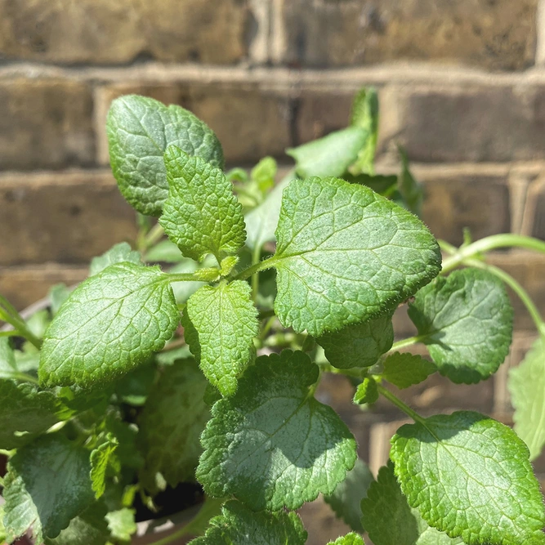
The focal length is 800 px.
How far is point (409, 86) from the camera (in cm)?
88.4
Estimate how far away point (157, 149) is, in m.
0.558
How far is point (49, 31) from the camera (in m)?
0.844
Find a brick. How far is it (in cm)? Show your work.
Location: (221, 110)
Edge pixels: (96, 97), (289, 125)
Size in the image = √((289 − 96)² + (125 − 97)²) = 195 px
Actual size ≈ 21.5 cm
Distance = focal length × actual size / size in the image = 800 × 21.5 / 195 = 88.2 cm
